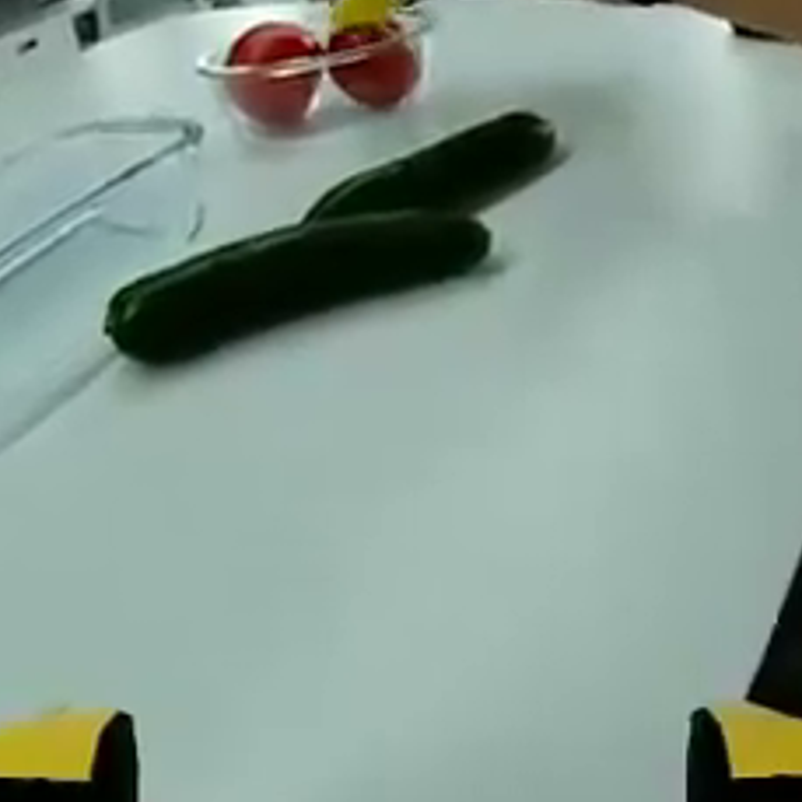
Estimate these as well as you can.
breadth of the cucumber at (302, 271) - 4 cm.
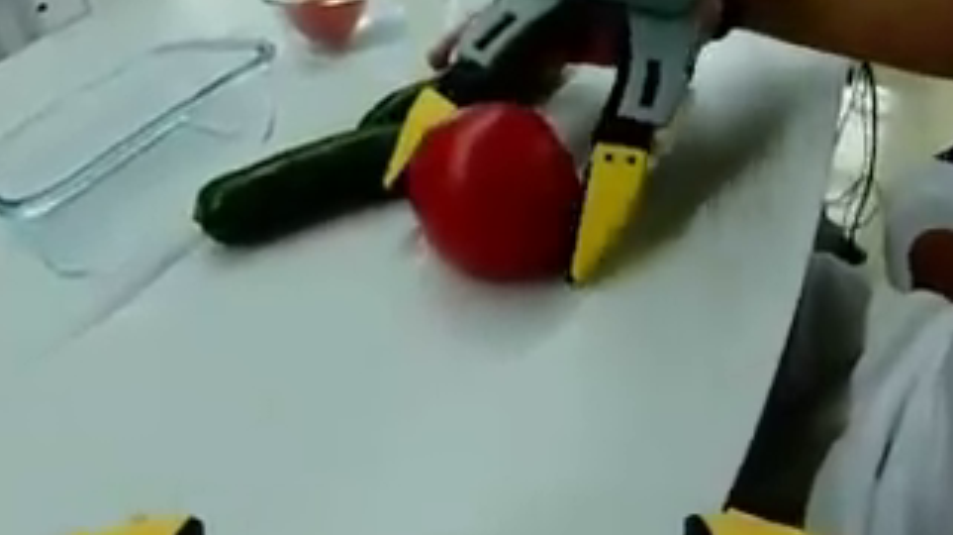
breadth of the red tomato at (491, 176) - 6 cm.
